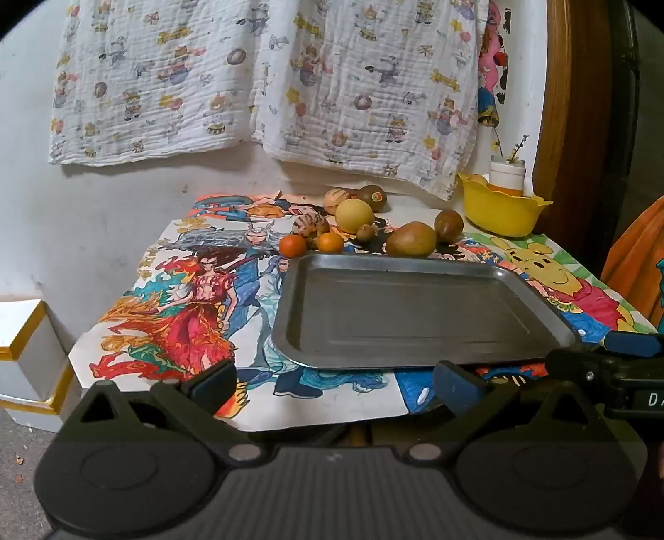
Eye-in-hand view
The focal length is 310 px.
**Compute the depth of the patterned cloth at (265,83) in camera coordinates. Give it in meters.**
0.457 m

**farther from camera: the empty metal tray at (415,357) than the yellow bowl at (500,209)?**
no

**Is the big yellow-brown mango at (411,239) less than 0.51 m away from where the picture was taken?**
yes

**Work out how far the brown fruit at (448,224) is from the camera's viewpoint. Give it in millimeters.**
487 mm

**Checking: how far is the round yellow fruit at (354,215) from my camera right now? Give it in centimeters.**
46.5 cm

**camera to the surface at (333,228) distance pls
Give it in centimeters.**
49.7 cm

